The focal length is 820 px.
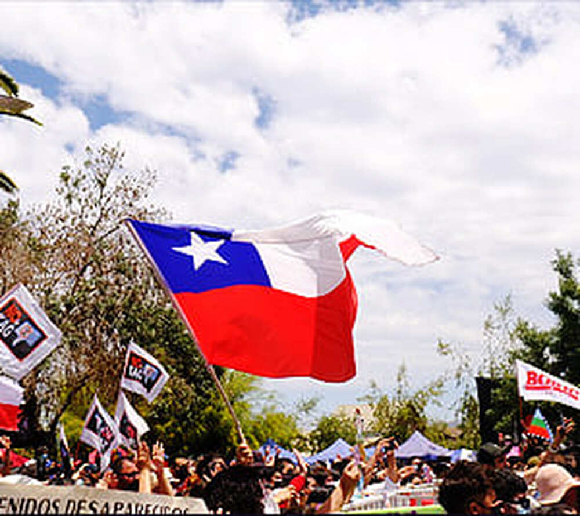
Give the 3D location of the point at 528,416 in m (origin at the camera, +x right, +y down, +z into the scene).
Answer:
(11.00, 7.31, 37.88)

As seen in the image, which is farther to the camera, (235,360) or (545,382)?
(545,382)

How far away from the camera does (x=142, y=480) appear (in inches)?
218

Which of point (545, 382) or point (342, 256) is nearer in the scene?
point (342, 256)

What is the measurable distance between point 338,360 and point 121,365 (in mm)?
24504

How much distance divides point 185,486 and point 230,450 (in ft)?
112

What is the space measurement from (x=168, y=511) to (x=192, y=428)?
34.5 meters

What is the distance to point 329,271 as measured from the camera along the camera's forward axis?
8.17 meters

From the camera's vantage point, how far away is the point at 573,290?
136 feet

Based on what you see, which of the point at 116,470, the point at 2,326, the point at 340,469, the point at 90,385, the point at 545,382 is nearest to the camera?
the point at 116,470

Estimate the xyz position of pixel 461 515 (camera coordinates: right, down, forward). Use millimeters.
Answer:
(988, 1481, 4723)

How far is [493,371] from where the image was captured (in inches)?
1794

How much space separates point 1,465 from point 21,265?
20.7 m

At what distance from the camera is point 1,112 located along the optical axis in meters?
22.8

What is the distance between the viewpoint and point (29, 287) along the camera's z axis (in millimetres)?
30156

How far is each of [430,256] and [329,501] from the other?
318 cm

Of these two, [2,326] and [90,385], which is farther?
[90,385]

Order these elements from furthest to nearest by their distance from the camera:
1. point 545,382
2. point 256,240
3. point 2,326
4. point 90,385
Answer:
1. point 90,385
2. point 545,382
3. point 2,326
4. point 256,240

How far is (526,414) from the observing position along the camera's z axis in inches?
1548

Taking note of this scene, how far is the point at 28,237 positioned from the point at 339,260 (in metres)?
25.0

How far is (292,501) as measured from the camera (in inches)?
264

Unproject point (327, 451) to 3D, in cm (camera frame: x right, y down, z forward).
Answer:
(144, 746, 3159)

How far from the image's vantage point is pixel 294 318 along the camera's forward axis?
26.5 feet
